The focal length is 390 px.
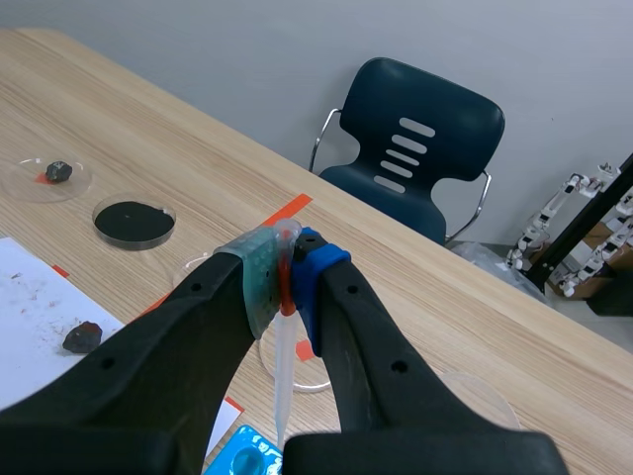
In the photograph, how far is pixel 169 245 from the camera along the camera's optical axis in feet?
1.444

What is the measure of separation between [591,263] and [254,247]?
2.014 meters

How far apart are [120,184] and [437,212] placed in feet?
3.191

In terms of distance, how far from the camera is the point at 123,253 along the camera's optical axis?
1.361 ft

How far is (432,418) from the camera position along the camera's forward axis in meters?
0.055

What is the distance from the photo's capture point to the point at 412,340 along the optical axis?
0.443 meters

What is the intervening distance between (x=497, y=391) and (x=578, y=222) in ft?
4.919

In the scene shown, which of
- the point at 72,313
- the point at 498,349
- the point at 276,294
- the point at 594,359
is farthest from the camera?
the point at 594,359

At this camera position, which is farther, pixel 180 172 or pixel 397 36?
pixel 397 36

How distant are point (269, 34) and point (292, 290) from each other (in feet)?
4.016

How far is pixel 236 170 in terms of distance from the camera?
0.589 meters

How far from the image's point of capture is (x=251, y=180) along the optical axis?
1.904 feet

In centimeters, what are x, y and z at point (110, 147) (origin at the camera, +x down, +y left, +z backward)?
(-12.3, 29.8, -53.9)

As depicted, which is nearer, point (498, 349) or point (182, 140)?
point (498, 349)

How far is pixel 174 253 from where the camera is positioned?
435mm

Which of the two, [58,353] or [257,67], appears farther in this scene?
[257,67]

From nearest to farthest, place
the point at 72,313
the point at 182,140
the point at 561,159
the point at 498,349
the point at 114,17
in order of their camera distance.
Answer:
the point at 72,313 < the point at 498,349 < the point at 182,140 < the point at 114,17 < the point at 561,159

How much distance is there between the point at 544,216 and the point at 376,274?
1437mm

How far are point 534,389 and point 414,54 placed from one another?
3.551 feet

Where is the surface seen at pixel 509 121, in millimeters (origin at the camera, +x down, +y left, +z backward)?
(-417, -684, -1403)

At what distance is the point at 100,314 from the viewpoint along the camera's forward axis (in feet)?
1.162

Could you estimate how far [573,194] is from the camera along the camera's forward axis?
5.139ft

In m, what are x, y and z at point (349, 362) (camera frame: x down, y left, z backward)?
(0.025, -0.005, -0.075)
